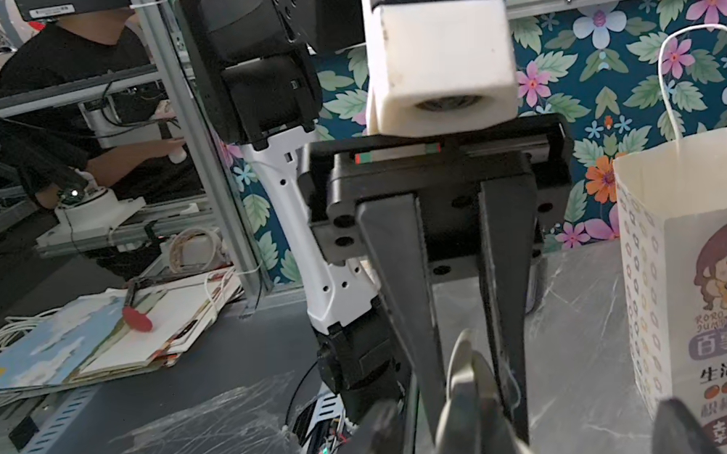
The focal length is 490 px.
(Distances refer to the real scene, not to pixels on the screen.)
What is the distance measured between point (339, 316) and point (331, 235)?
368 millimetres

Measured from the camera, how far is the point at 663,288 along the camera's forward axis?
0.345 meters

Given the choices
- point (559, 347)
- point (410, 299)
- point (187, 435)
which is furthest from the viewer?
point (187, 435)

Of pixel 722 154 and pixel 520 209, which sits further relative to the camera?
pixel 722 154

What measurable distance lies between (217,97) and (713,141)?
1.483 ft

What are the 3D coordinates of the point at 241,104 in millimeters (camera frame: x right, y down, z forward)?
(-100, -103, 466)

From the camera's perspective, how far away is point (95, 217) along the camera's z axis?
1321 mm

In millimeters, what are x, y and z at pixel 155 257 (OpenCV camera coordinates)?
(-435, 50, 1309)

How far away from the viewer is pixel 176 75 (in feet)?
2.576

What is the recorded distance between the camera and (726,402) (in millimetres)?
392

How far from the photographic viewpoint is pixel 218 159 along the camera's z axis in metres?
0.839

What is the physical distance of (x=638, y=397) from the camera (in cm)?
52.1

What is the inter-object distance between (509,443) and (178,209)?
1228mm

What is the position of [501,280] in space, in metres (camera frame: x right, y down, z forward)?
(0.052, 0.019, 0.180)

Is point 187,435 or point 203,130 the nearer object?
point 187,435

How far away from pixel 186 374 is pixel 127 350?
10.5 cm

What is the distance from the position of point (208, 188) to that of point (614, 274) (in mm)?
640

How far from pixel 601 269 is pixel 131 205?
3.504 feet

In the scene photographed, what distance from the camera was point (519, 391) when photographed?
18.0 cm

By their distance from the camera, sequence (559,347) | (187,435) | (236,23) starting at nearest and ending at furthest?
(236,23)
(559,347)
(187,435)

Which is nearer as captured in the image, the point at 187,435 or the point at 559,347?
the point at 559,347

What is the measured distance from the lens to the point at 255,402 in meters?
0.729

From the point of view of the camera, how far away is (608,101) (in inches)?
28.08
